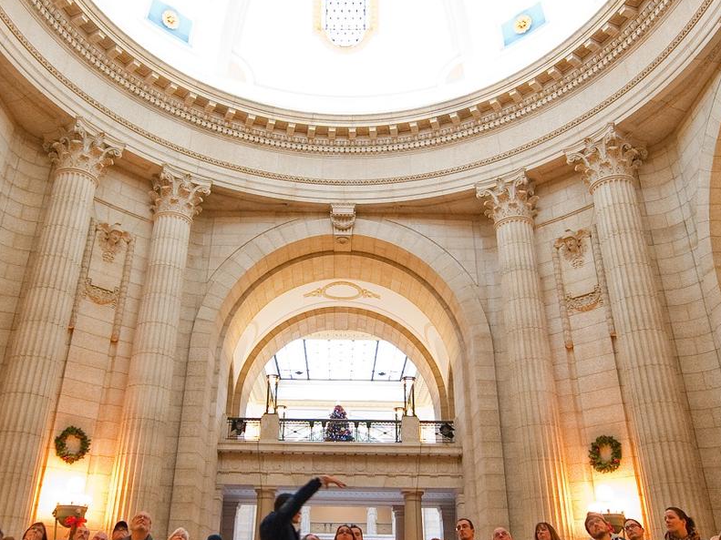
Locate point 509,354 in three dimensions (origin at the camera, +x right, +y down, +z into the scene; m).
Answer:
(3.09, 1.76, 15.28)

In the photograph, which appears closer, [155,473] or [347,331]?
[155,473]

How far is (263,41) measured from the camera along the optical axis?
1970 cm

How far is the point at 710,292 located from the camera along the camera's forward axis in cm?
1353

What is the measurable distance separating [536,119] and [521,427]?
23.0ft

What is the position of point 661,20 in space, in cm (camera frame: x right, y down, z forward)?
(598, -500, 1445)

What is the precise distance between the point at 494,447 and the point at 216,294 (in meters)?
6.96

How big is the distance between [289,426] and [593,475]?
2210cm

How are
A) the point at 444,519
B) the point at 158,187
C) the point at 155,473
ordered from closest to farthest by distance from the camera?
the point at 155,473 → the point at 158,187 → the point at 444,519

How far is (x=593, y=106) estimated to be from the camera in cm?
1549

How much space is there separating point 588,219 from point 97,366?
1063 cm

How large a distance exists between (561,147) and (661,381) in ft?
18.0

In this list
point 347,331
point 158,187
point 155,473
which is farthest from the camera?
point 347,331

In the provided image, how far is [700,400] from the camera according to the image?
13246mm

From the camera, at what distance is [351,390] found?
3486 cm

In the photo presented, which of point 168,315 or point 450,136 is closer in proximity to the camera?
point 168,315

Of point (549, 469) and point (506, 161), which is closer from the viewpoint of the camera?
point (549, 469)

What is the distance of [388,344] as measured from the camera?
29.0 metres

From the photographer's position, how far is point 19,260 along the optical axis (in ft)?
45.5

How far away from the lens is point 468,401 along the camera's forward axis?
52.9ft

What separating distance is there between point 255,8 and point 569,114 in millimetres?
9281

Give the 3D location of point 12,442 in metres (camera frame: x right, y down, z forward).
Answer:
(-5.95, 2.92, 12.08)

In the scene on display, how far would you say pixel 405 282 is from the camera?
18385 mm
